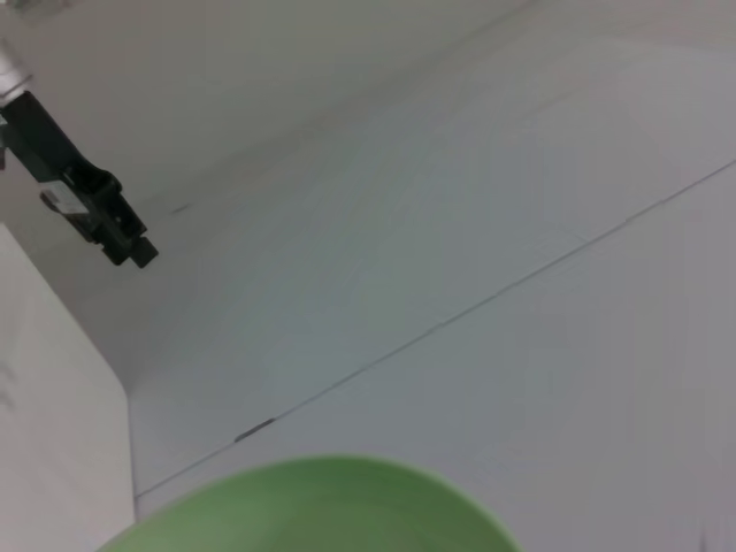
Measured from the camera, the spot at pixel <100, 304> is 0.895 m away.
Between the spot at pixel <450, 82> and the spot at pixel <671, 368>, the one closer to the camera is the spot at pixel <671, 368>.
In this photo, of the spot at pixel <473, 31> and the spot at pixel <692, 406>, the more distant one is the spot at pixel <473, 31>.
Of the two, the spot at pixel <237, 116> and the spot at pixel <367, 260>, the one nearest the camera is the spot at pixel <367, 260>.
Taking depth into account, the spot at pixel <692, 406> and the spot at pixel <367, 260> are 0.383 m apart.
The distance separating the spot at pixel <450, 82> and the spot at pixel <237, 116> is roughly 0.346 m.
